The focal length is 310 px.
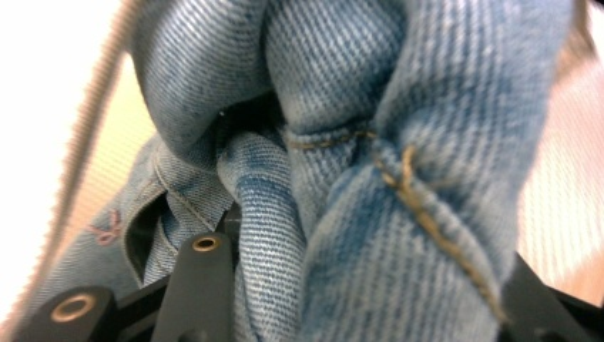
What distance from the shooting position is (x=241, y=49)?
0.211 feet

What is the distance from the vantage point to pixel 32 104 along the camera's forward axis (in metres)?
0.21

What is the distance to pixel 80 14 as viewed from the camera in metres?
0.25

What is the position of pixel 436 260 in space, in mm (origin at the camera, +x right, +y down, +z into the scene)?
(24, 16, 54)

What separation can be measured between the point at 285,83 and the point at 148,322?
0.06m

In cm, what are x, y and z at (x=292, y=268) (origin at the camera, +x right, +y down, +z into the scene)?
(-0.2, 2.4, 7.6)

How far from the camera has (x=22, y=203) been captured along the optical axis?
0.17 meters

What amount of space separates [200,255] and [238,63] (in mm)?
49

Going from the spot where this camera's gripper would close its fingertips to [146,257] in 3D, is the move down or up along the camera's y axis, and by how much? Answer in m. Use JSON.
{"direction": "down", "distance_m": 0.025}

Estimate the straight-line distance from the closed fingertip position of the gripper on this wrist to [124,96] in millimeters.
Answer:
171

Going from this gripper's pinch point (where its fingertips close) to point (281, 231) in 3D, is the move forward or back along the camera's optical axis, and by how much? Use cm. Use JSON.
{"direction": "back", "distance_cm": 3.5}

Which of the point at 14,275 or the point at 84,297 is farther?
the point at 14,275

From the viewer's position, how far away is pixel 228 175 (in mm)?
89

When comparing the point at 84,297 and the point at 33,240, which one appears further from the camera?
the point at 33,240

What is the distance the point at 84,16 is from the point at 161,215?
0.24 meters

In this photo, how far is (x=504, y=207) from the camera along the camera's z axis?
2.20 inches

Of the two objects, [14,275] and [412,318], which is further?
[14,275]

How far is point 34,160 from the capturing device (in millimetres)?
182

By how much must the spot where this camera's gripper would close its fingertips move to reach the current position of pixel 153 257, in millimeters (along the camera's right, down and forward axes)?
(-65, 24, 1)

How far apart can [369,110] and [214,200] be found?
0.211ft

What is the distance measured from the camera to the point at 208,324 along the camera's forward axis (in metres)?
0.06

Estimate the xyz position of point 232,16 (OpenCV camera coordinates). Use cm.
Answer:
(-1.3, -3.0, 5.9)

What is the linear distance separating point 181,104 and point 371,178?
0.05m

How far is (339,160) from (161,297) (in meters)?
0.06

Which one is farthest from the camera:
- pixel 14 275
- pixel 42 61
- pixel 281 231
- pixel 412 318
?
pixel 42 61

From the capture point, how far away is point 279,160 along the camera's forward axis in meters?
0.08

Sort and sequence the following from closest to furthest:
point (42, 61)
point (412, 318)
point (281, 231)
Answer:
1. point (412, 318)
2. point (281, 231)
3. point (42, 61)
